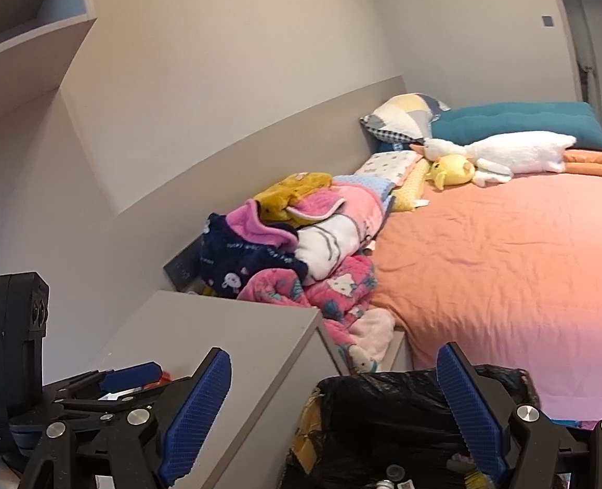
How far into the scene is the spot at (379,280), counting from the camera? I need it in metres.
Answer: Roughly 0.91 metres.
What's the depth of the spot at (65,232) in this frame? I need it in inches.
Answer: Roughly 23 inches.
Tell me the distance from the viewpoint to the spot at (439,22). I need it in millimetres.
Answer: Roughly 2010 millimetres.
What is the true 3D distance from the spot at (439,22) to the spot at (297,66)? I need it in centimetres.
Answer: Roughly 173 centimetres.
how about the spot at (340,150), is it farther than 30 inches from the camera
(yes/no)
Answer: Yes.
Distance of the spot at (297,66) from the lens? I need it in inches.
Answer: Roughly 50 inches.
